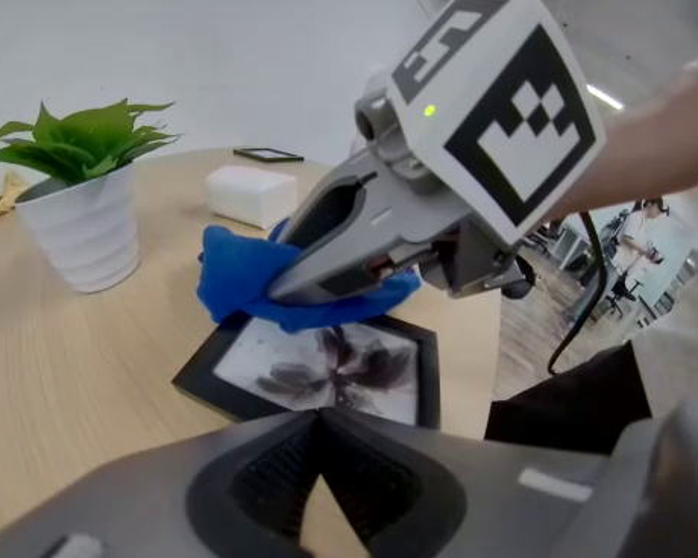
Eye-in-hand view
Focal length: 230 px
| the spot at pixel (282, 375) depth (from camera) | 123 mm |
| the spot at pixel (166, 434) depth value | 79 mm |
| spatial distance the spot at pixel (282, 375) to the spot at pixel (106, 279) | 180 mm |
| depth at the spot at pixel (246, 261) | 134 mm |
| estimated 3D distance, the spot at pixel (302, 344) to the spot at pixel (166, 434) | 98 mm |
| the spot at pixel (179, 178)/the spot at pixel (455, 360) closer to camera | the spot at pixel (455, 360) |
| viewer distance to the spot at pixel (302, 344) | 144 mm |
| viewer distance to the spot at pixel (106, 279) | 132 mm |
